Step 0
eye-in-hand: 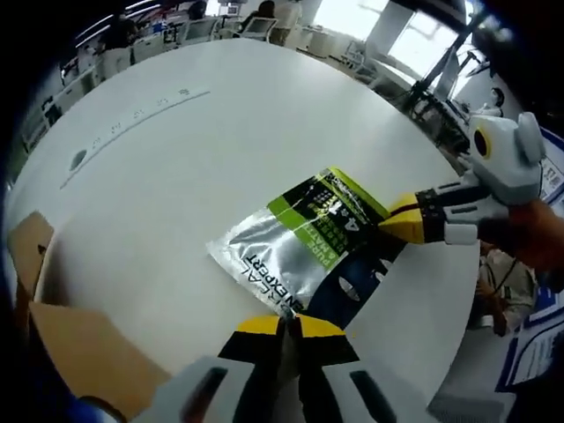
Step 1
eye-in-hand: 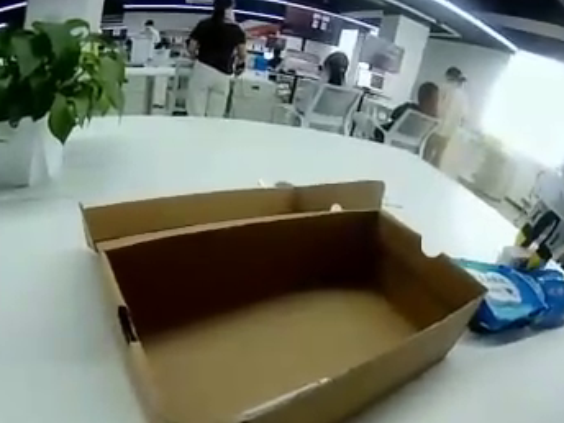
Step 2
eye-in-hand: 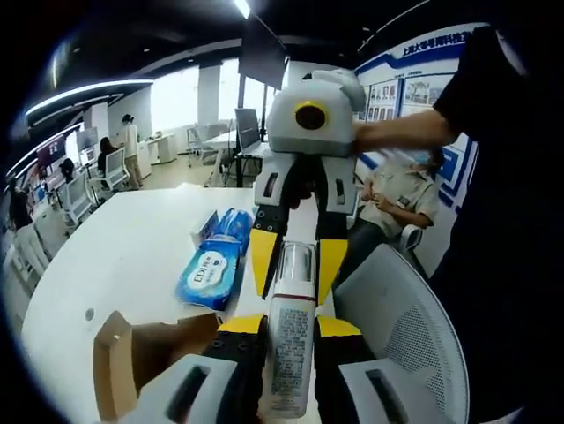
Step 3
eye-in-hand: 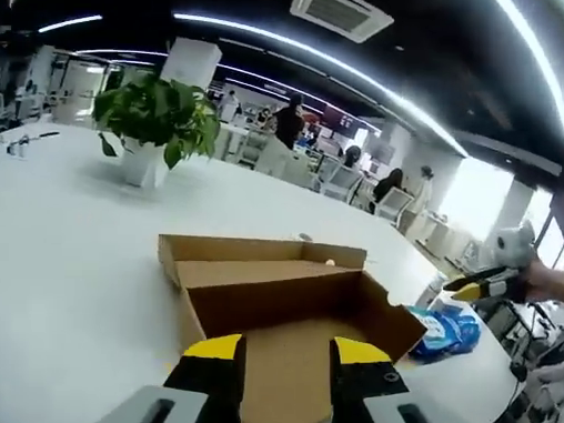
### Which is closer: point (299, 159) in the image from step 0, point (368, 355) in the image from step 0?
Point (368, 355) in the image from step 0.

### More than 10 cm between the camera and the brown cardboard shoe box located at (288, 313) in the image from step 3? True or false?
True.

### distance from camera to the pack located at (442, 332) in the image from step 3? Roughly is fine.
35 cm.

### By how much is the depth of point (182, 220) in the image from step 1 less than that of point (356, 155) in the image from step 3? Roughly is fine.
207 cm.

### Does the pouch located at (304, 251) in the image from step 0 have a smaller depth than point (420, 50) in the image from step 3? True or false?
True.

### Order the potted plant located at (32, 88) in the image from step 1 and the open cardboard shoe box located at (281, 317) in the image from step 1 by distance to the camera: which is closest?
The open cardboard shoe box.

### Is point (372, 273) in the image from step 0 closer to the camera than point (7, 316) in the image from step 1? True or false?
True.

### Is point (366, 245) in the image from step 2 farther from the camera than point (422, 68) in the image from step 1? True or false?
False.

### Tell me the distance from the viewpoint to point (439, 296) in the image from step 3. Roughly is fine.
44 cm.

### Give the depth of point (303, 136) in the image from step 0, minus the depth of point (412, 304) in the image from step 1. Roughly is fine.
-14 cm.

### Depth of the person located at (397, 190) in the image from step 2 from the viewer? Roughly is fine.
100 cm.

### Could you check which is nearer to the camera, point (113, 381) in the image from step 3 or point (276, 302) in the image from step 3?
Point (113, 381) in the image from step 3.

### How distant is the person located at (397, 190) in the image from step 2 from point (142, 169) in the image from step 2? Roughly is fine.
396 cm.

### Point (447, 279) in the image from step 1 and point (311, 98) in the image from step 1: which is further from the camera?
Point (311, 98) in the image from step 1.

